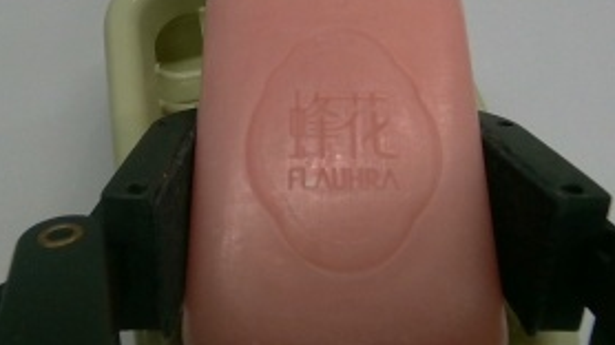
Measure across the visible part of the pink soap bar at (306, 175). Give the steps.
Physical size: about 4.9 cm
Edge pixels: (195, 175), (483, 175)
Size in the image = 483 - 195 = 288 px
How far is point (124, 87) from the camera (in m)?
0.11
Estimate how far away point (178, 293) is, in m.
0.08
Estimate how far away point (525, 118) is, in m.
0.15
